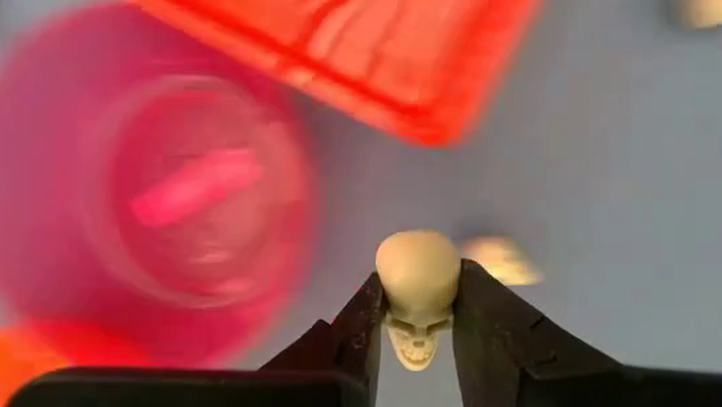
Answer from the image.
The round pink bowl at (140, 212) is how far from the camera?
17.8 centimeters from the camera.

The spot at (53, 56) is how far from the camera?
17.0 centimeters from the camera.

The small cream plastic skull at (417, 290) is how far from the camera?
9.3 centimeters from the camera.

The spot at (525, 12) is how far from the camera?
15.5 centimeters from the camera.

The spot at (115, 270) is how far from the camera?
17.8 centimeters from the camera.

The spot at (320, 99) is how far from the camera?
16.8 centimeters from the camera.

